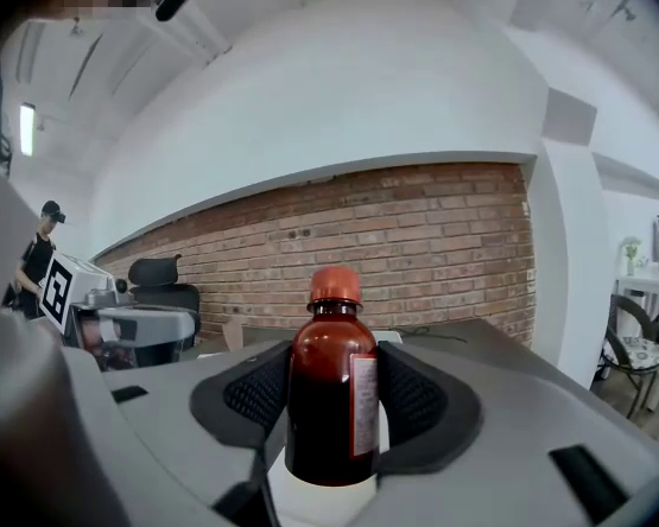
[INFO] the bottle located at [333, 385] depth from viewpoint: 7.5 centimetres
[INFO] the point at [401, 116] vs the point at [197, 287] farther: the point at [197, 287]
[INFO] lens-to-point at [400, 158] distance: 60.0 centimetres
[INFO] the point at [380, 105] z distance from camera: 57.1 centimetres
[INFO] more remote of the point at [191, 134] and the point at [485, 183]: the point at [191, 134]
